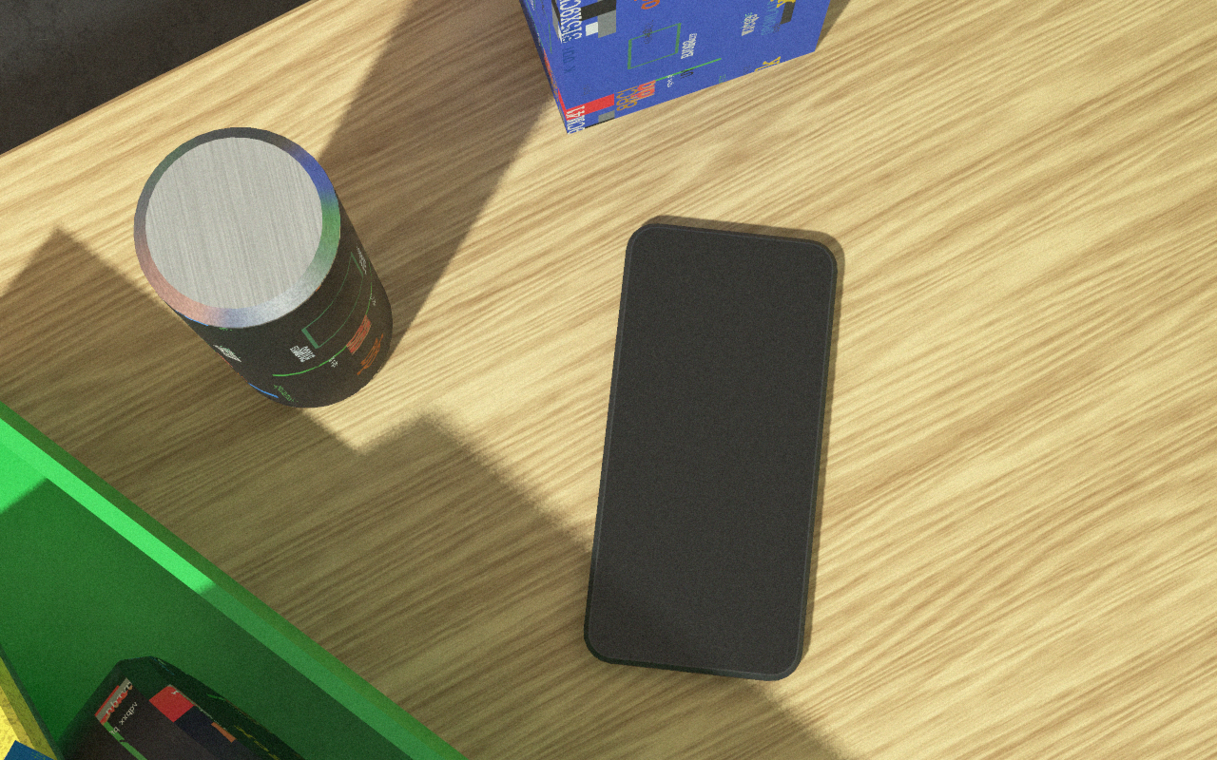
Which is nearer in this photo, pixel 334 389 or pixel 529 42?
pixel 334 389

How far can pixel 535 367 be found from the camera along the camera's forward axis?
2.058 feet

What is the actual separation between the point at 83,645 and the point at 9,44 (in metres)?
0.903

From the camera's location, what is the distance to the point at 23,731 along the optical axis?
1.691 ft

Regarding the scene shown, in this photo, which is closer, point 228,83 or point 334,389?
point 334,389

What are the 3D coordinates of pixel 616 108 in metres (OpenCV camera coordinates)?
(0.003, -0.087, 0.632)

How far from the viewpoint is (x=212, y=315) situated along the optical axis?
1.625ft

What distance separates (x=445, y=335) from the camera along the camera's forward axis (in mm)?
629

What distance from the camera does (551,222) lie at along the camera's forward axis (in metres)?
0.636

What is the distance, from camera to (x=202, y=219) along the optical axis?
1.633 ft

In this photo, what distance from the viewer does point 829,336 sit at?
0.622 metres

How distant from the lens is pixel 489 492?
62.0 centimetres

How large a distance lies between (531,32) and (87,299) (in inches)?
6.62

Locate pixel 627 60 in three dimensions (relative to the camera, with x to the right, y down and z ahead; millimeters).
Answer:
(6, -96, 589)

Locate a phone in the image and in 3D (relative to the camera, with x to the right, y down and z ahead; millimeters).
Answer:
[711,453], at (32, 23, 614)

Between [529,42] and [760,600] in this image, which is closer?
[760,600]

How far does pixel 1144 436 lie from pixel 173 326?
0.312 meters

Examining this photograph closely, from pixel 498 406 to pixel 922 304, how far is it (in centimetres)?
14.0
